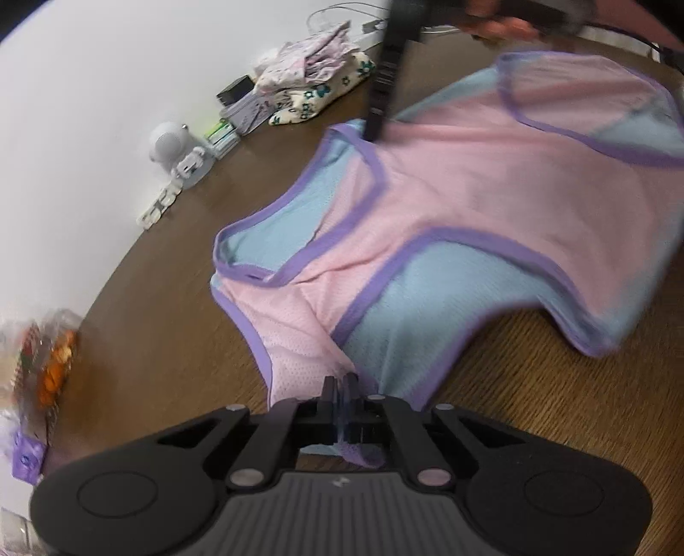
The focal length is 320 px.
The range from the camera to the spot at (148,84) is 38.0 cm.
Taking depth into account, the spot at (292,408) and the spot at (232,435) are 2.4 cm apart.
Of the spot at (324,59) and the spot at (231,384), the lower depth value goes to the spot at (231,384).
